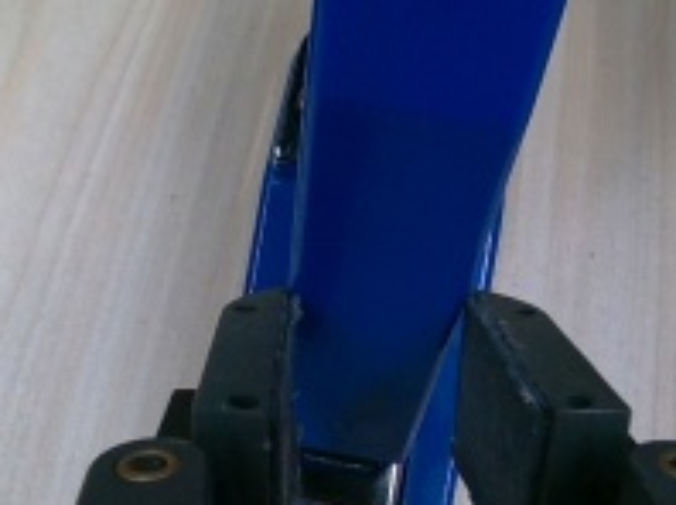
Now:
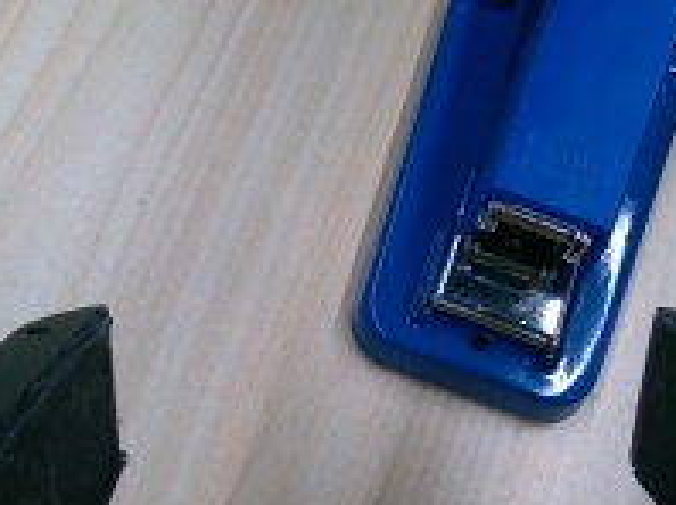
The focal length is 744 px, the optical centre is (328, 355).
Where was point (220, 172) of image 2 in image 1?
[67, 384]
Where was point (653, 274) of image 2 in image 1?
hidden
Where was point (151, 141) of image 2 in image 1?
out of view
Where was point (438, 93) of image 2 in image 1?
[261, 276]
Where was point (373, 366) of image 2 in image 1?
out of view
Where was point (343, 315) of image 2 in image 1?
out of view
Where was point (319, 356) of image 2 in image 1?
out of view
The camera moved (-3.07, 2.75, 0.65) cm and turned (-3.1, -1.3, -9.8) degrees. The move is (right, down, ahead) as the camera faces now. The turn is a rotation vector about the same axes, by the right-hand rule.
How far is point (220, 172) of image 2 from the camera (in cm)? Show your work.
Same point in image 1: (67, 384)
Lens distortion: small
Corrected for the turn = (67, 384) rotated by (3.1, 1.3, 9.8) degrees = (88, 301)
Parallax in x = 88 - 220 = -132 px
Pixels from centre = 88 - 328 = -240 px
Depth = (focal length · move right - pixels from centre · move ahead) / parallax = (744 · (-3.07) - (-240) · 0.65) / (-132) = (-2284.08 - (-156)) / (-132) = -2128.08 / (-132) = 16.1 cm
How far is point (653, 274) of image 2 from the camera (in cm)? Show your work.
Same point in image 1: hidden, so can't triangulate
Estimated depth ≈ 16.1 cm
